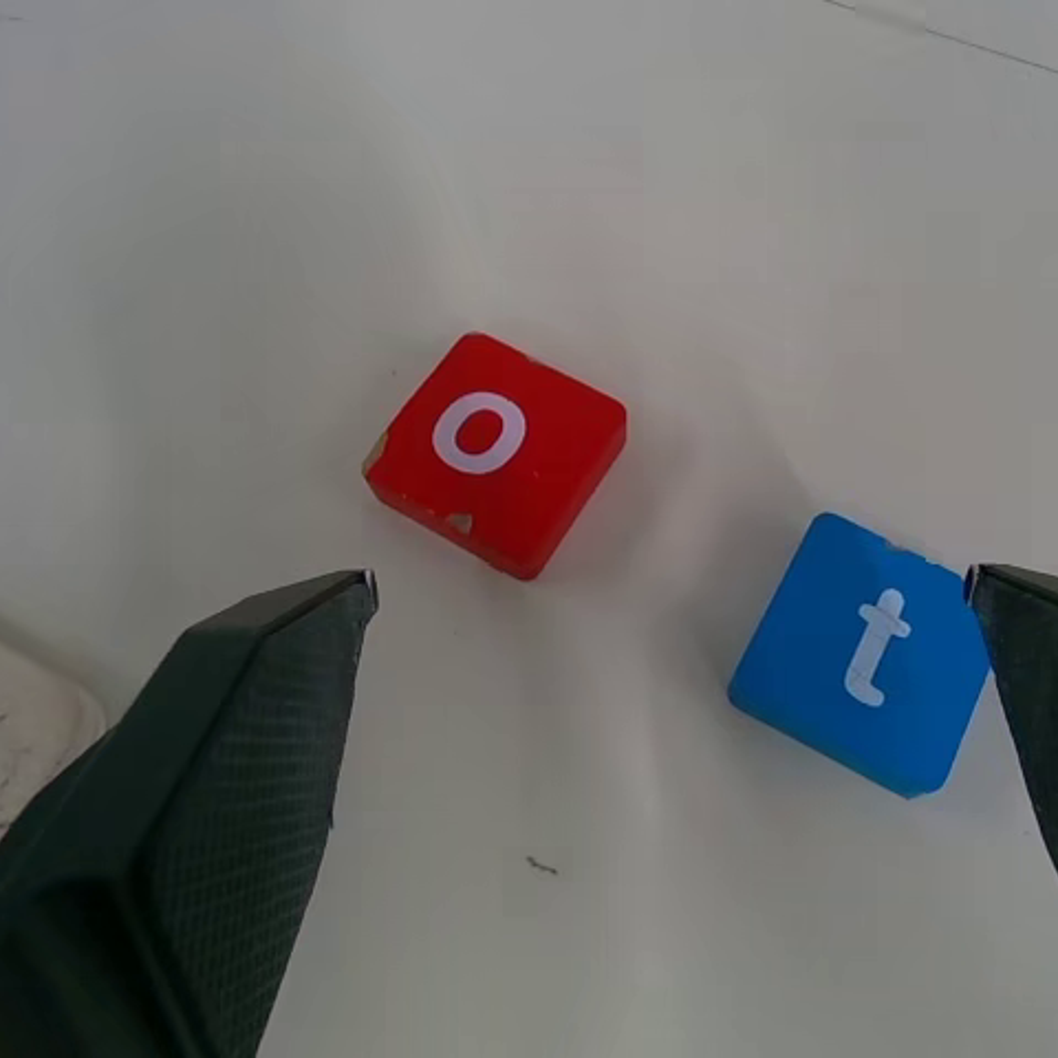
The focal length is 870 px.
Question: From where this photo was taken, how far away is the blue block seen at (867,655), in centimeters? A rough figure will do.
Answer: About 13 cm

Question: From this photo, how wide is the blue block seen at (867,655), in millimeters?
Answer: About 32 mm

